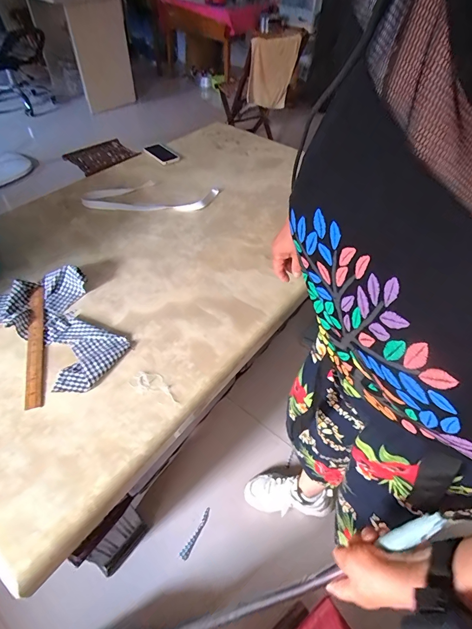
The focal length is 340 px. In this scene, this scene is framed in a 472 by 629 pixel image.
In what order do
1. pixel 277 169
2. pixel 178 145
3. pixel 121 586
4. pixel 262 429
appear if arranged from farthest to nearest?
pixel 178 145 > pixel 277 169 > pixel 262 429 > pixel 121 586

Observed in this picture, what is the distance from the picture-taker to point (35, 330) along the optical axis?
763 mm

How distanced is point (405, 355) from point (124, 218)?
104.8 centimetres

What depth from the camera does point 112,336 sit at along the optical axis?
2.486 ft

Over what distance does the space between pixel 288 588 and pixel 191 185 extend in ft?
3.781

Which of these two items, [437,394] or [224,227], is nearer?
[437,394]

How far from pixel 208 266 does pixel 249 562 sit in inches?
32.04

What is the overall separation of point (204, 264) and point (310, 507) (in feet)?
2.393

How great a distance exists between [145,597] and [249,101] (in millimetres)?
2434

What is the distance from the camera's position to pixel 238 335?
0.783m

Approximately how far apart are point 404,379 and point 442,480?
22.7 cm

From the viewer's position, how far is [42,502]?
1.796 feet

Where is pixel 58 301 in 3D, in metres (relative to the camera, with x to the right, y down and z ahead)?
(-0.430, -0.031, 0.832)

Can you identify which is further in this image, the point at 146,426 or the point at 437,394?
the point at 146,426

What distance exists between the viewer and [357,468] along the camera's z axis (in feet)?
1.656

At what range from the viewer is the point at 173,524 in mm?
960

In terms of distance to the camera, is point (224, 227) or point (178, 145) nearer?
point (224, 227)

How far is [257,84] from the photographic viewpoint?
6.842 feet

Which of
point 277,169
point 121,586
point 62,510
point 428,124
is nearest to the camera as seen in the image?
point 428,124

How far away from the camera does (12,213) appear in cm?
106.1

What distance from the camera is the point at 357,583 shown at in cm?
37.4

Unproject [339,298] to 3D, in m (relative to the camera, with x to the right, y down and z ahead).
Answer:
(0.072, -0.011, 0.241)

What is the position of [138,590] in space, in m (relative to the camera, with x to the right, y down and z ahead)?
(-0.247, 0.695, 0.866)
